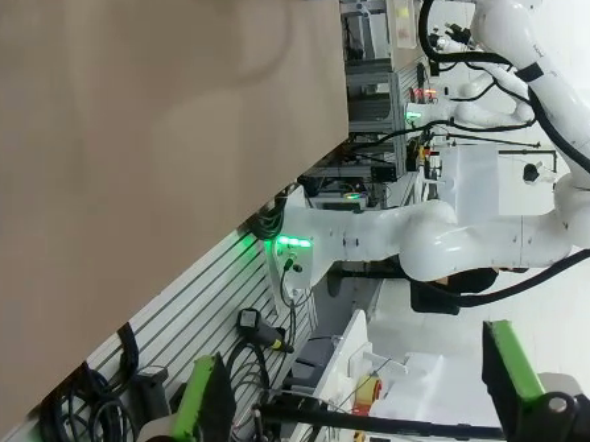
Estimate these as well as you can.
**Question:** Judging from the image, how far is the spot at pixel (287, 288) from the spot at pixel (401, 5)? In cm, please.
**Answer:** 209.2 centimeters.

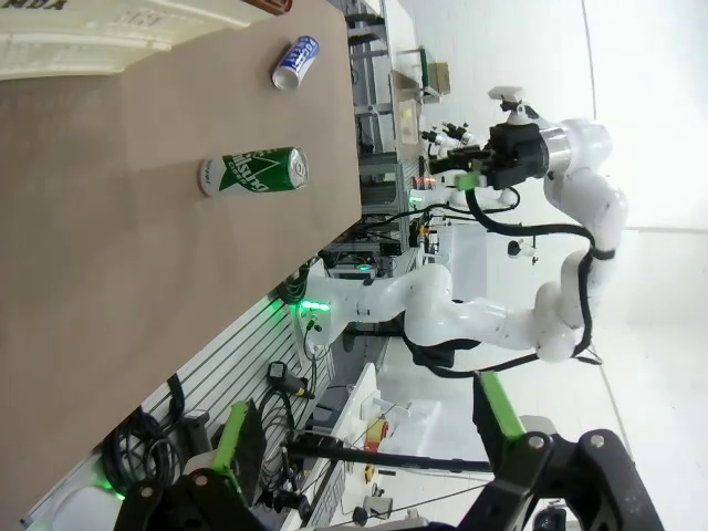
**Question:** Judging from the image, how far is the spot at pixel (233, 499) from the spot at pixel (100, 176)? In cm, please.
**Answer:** 35.4 centimeters.

